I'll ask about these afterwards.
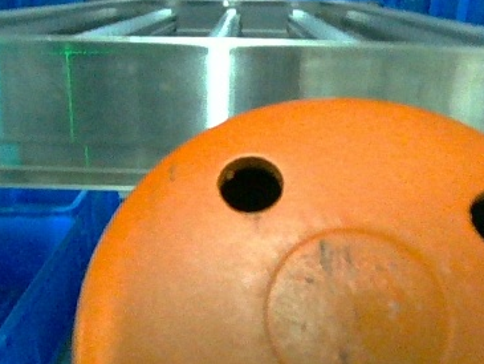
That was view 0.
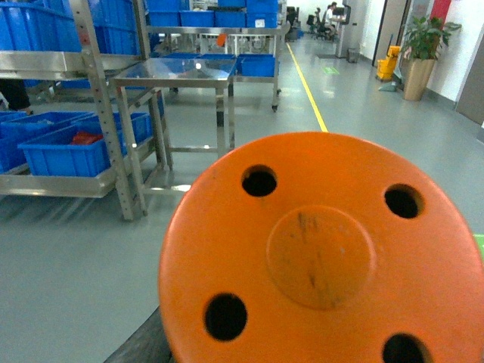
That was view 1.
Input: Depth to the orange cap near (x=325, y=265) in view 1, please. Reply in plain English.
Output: Estimated at 7.2 centimetres.
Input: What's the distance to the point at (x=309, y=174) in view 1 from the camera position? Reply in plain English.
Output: It's about 8.4 centimetres away.
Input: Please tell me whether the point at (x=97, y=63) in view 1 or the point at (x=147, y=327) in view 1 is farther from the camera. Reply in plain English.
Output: The point at (x=97, y=63) in view 1 is deeper.
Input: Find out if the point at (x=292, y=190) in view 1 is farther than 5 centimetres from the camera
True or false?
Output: True
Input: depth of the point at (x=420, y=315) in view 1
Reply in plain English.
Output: It's roughly 6.5 centimetres from the lens.
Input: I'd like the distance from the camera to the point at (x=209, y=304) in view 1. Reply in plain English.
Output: Somewhere near 7.0 centimetres.
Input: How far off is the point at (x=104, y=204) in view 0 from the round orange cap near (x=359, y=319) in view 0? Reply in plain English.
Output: Estimated: 120.4 centimetres.
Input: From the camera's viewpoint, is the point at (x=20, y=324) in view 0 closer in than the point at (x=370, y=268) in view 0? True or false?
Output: False
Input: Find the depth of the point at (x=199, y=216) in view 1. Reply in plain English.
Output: The depth is 7.8 centimetres.
